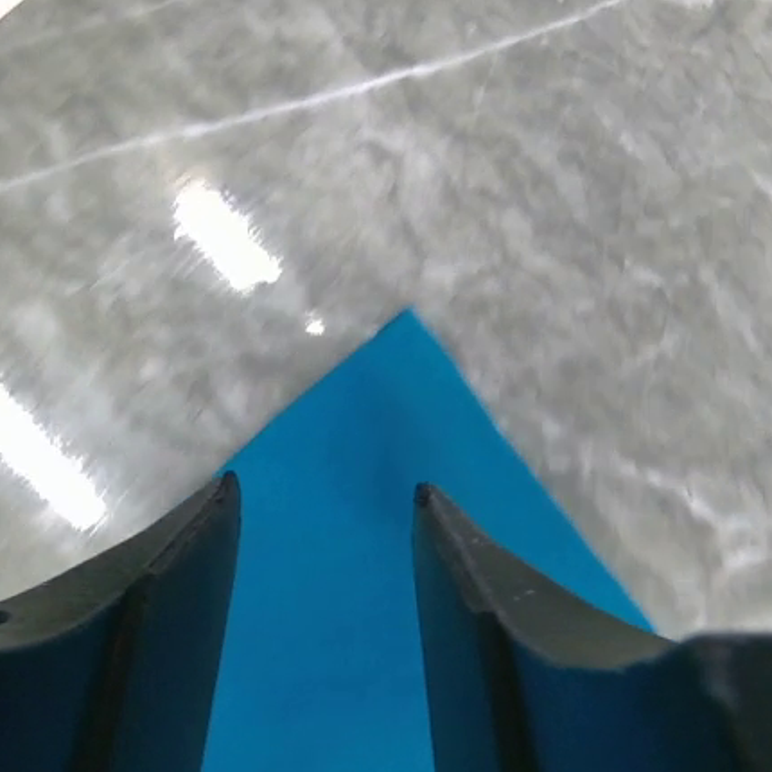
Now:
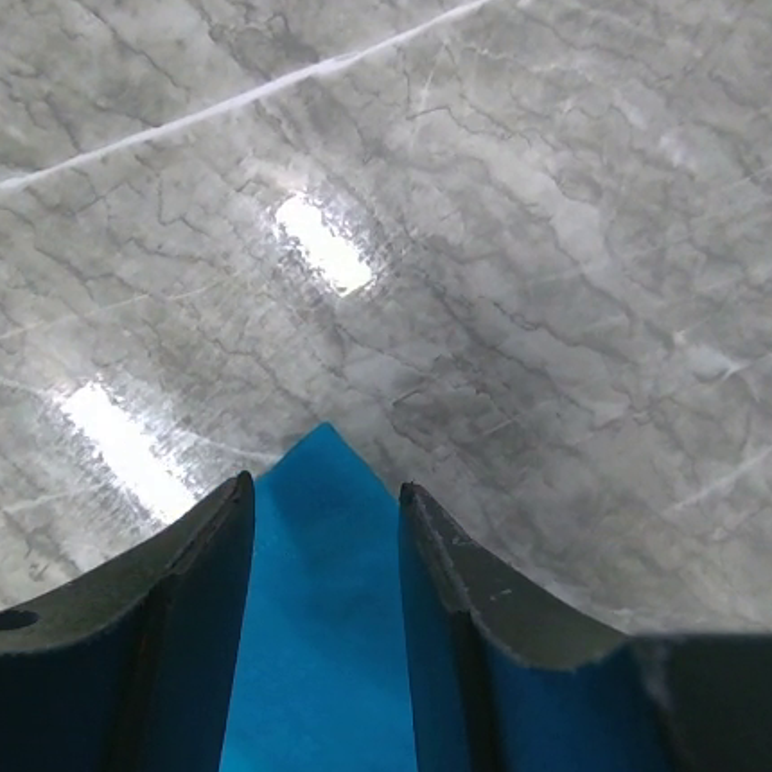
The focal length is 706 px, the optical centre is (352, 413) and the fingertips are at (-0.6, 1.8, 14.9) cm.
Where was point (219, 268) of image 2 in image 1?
[340, 200]
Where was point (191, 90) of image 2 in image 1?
[328, 77]
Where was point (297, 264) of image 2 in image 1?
[392, 201]
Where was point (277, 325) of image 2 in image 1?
[378, 241]
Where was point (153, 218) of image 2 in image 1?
[296, 162]
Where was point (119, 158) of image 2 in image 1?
[275, 119]
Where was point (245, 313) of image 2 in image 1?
[355, 232]
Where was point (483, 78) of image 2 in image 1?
[517, 88]
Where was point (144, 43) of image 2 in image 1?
[297, 42]
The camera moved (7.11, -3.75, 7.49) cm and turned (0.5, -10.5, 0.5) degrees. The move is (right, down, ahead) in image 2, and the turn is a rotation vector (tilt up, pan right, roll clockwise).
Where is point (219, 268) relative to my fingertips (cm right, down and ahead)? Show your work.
Same point in image 1: (340, 200)
Lens distortion: small
With the camera's turn undone = (340, 200) rotated by (-0.5, 10.5, -0.5) degrees = (468, 203)
Disparity in x = 468 - 219 = 249 px
Pixels from centre = 468 - 352 = 116 px
Depth = (focal length * move right - pixels from centre * move ahead) / disparity = (706 * 7.11 - 116 * 7.49) / 249 = (5019.66 - 868.84) / 249 = 4150.82 / 249 = 16.7 cm
Right of the camera = (x - centre x) * depth / focal length = (219 - 352) * 16.7 / 706 = -3.1 cm
Down from the camera = (y - centre y) * depth / focal length = (268 - 413) * 16.7 / 706 = -3.4 cm
From the fingertips = (right, down, depth) - fingertips = (-3.1, -3.4, 16.7) - (-0.6, 1.8, 14.9) = (-2.5, -5.2, 1.8) cm
Is that point where the fingertips would close? no
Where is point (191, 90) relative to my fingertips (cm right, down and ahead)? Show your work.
Same point in image 1: (328, 77)
Lens distortion: small
With the camera's turn undone = (328, 77) rotated by (-0.5, 10.5, -0.5) degrees = (455, 81)
Disparity in x = 455 - 191 = 264 px
Pixels from centre = 455 - 352 = 103 px
Depth = (focal length * move right - pixels from centre * move ahead) / disparity = (706 * 7.11 - 103 * 7.49) / 264 = (5019.66 - 771.47) / 264 = 4248.19 / 264 = 16.1 cm
Right of the camera = (x - centre x) * depth / focal length = (191 - 352) * 16.1 / 706 = -3.7 cm
Down from the camera = (y - centre y) * depth / focal length = (90 - 413) * 16.1 / 706 = -7.4 cm
From the fingertips = (right, down, depth) - fingertips = (-3.7, -7.4, 16.1) - (-0.6, 1.8, 14.9) = (-3.1, -9.2, 1.2) cm
Is that point where the fingertips would close? no
